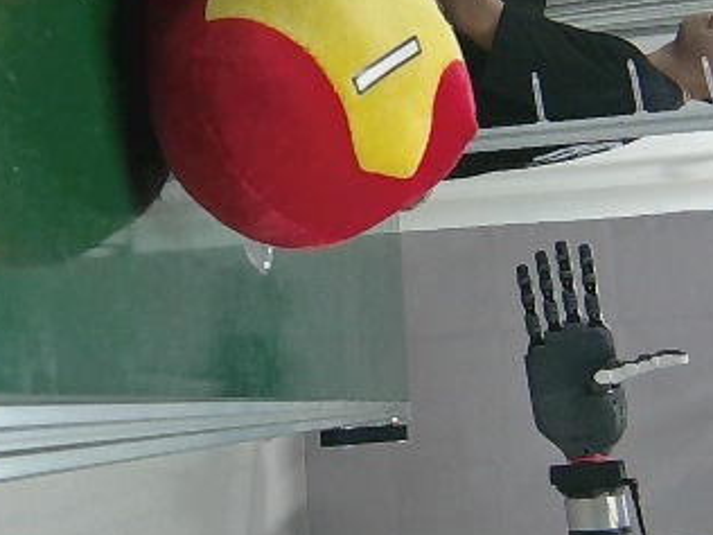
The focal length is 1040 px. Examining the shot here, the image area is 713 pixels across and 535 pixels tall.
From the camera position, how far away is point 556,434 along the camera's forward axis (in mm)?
1344

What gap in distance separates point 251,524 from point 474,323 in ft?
1.83

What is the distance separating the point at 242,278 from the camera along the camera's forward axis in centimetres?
53.7

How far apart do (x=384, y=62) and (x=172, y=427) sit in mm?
158

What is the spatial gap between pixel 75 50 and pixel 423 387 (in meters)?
1.45

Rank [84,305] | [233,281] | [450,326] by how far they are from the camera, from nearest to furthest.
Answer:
[84,305]
[233,281]
[450,326]

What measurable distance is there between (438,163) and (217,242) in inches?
5.34

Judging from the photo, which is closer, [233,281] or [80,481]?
[233,281]

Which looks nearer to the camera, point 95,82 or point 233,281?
point 95,82

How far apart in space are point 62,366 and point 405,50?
165 millimetres

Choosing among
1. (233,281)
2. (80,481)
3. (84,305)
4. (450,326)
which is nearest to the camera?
(84,305)

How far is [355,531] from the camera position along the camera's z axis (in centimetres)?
173.0

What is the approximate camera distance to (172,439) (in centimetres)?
39.3

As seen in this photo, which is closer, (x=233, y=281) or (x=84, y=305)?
(x=84, y=305)

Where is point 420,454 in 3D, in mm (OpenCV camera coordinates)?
(103, 304, 1724)

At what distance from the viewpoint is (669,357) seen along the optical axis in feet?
4.33

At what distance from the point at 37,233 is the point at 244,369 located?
252 mm

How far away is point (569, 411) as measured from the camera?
4.393ft

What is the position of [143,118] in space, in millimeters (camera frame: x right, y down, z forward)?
(-80, -56, 383)

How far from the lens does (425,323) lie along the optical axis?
1.75m

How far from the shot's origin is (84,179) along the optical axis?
32.3 centimetres

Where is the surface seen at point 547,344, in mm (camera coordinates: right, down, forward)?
(243, 98, 1372)

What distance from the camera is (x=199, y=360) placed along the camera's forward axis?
44.2cm
